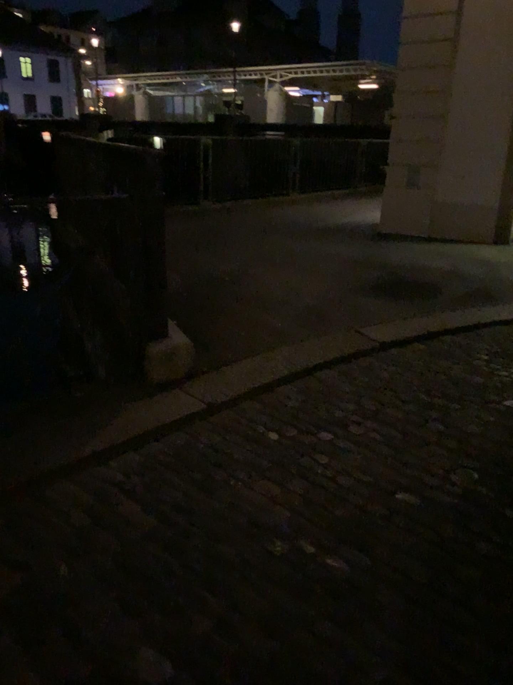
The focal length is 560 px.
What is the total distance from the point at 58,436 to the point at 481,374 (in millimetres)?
2327

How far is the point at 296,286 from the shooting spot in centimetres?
486

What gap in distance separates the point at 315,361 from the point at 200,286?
5.23ft

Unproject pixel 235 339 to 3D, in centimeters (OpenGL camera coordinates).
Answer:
(-13, -3, -373)

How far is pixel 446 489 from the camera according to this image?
2236 mm

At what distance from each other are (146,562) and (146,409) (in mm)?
1051

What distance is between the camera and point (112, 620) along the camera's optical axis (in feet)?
5.36

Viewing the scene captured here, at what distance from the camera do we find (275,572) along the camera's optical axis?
1.81 m

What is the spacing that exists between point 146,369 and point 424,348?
1.82 m

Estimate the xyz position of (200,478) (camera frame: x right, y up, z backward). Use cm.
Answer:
(-23, -60, -234)

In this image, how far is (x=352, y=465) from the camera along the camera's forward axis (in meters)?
2.43

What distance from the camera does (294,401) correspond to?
3.03 metres

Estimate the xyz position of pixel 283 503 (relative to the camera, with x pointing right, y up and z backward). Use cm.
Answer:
(11, -65, -217)

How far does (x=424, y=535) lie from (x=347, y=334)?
6.77ft

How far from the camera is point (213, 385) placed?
3.13 metres

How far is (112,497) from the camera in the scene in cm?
221

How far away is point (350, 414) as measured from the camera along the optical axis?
113 inches
